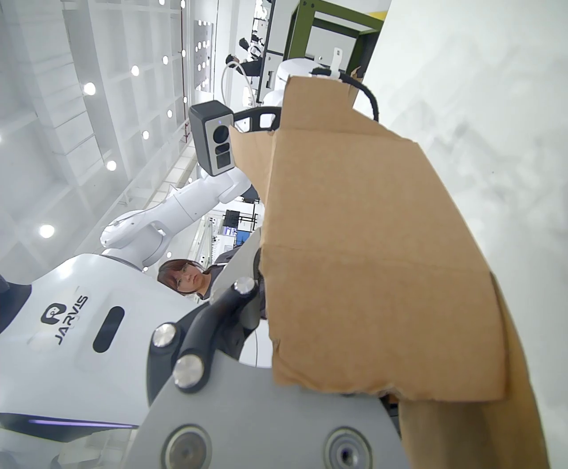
> From the camera's point of view, is the spot at pixel (100, 63) or the spot at pixel (181, 209) farther away?
spot at pixel (100, 63)
> Now determine: the spot at pixel (57, 208) or the spot at pixel (97, 178), which is farther from the camera?
spot at pixel (97, 178)
> Is the spot at pixel (132, 49) farther from the camera than the spot at pixel (438, 113), or is it the other way around?
spot at pixel (132, 49)
> how far away is the spot at pixel (61, 79) from the spot at pixel (57, 208)
I need it in feet. Roughly is fine. Leave out the unit.
8
